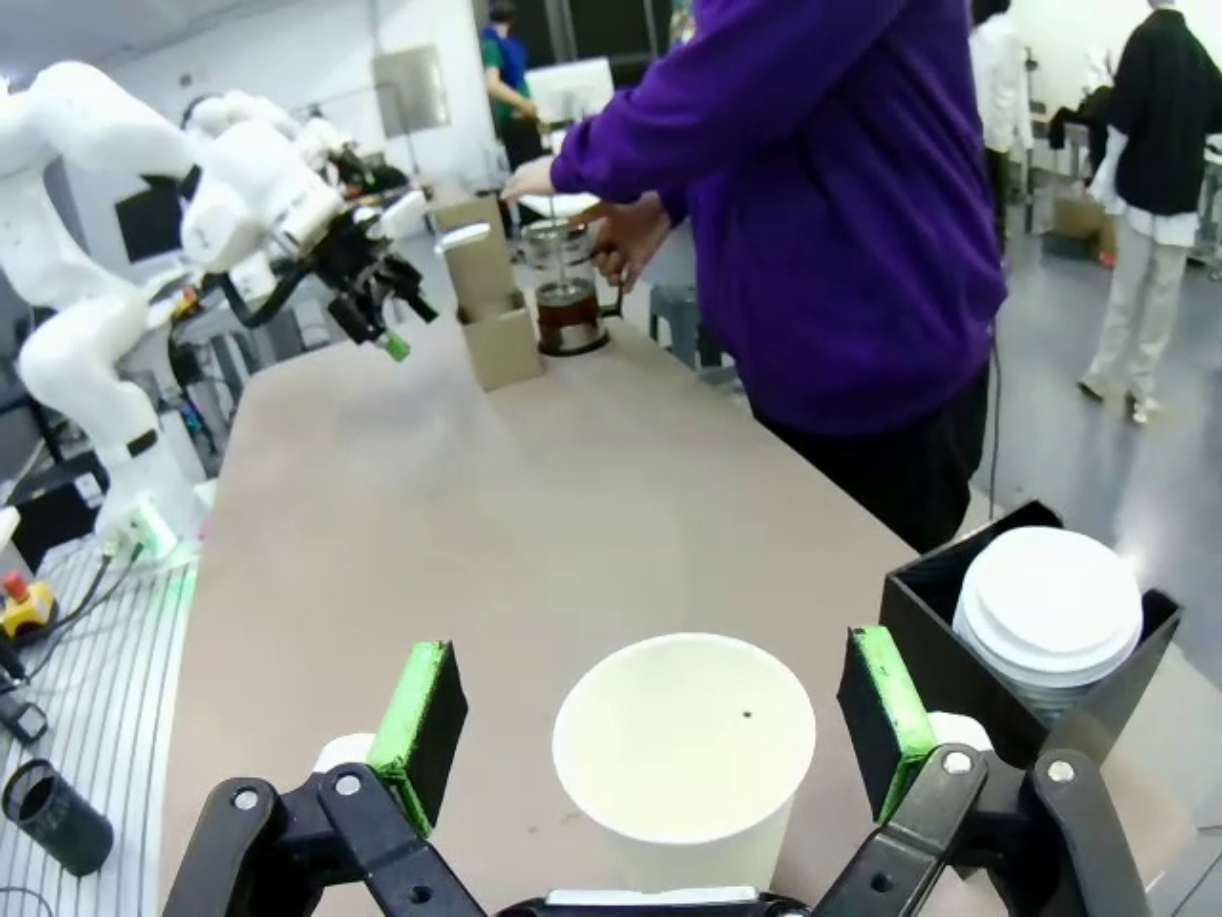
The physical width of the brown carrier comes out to 0.084m.
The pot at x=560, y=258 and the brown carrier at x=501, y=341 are 0.132m apart.
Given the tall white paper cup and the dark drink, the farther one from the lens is the dark drink.
